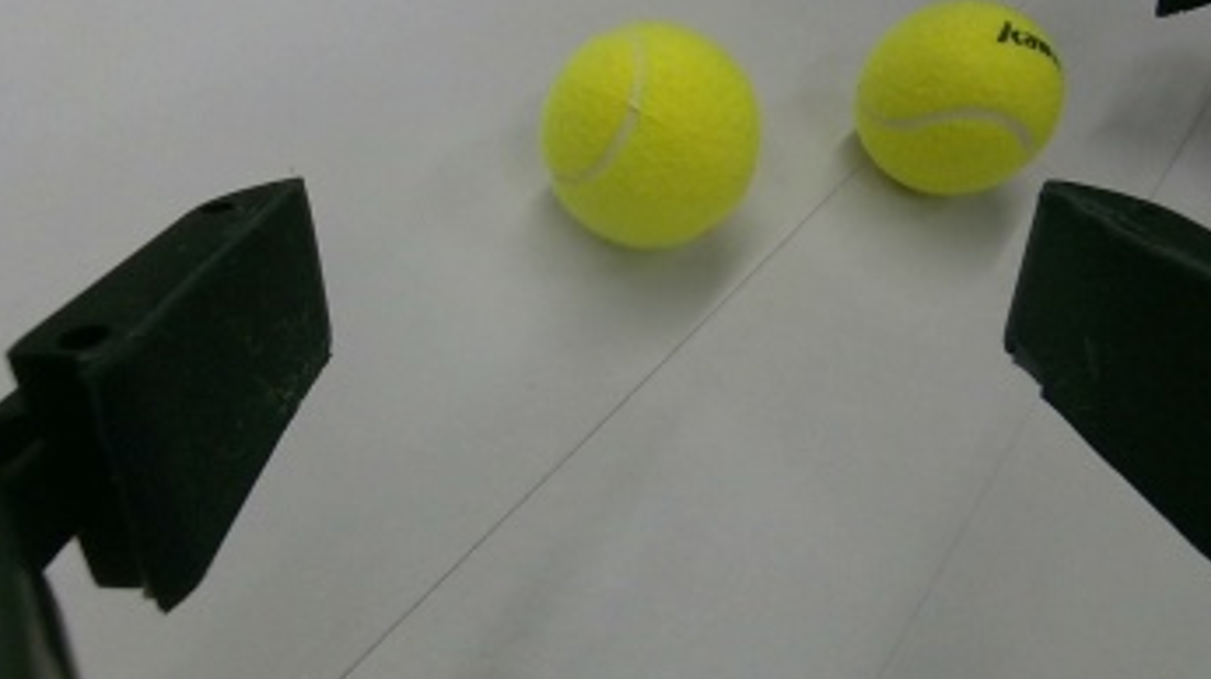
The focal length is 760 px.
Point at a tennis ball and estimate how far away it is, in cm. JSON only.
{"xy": [652, 110], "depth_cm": 20.1}
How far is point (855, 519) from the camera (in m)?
0.20
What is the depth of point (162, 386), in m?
0.07
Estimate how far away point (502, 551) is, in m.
0.19
